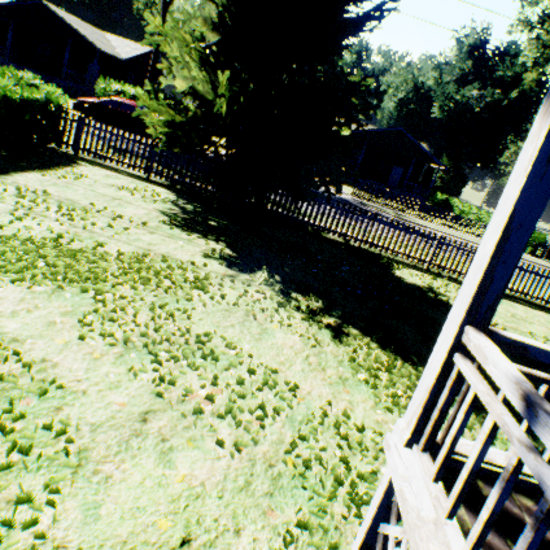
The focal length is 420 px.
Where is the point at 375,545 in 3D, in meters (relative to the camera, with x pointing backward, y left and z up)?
(-3.40, -0.78, -2.04)

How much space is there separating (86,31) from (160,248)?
3735 centimetres

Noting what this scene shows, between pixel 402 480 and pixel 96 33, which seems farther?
pixel 96 33

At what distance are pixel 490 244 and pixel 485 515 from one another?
151 cm

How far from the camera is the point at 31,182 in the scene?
9593mm

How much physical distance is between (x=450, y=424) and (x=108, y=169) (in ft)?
42.5

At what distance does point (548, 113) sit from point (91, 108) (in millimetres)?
26519

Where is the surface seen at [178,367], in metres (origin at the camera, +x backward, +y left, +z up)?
(-4.97, 1.10, -1.03)

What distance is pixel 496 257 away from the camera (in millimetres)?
2616

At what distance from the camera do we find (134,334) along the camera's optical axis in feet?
17.4

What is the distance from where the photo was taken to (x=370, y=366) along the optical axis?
20.6ft

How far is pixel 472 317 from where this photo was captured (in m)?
2.76

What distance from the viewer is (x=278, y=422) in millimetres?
4635

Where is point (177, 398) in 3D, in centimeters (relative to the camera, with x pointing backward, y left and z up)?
(-448, 99, -124)

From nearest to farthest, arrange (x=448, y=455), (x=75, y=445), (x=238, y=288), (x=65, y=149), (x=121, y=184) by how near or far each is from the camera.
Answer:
1. (x=448, y=455)
2. (x=75, y=445)
3. (x=238, y=288)
4. (x=121, y=184)
5. (x=65, y=149)

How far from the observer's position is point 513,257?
2.61 meters

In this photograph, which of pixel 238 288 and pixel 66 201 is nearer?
pixel 238 288

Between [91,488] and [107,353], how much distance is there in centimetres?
171

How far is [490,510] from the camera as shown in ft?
7.10

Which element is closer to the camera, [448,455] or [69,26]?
[448,455]

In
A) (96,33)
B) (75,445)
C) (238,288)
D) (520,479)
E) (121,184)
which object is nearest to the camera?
(520,479)

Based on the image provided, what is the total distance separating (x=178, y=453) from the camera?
3.86m

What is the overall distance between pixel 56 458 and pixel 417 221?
87.8ft
